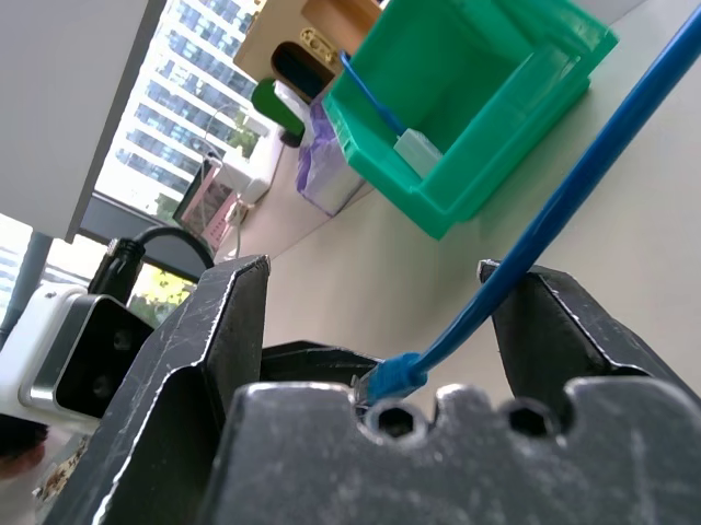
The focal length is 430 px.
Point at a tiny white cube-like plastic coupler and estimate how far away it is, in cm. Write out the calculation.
Position in the image: (414, 148)
Opposite edges: (407, 162), (429, 140)
Span in pixels = √((429 - 407)² + (162 - 140)²) = 31 px
Real span ≈ 2.0 cm
Distance from the camera = focal length · real span / span in pixels = 430 · 2.0 / 31 = 27.7 cm
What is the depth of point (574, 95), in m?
0.225
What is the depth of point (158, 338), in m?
0.066
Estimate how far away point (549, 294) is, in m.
0.073
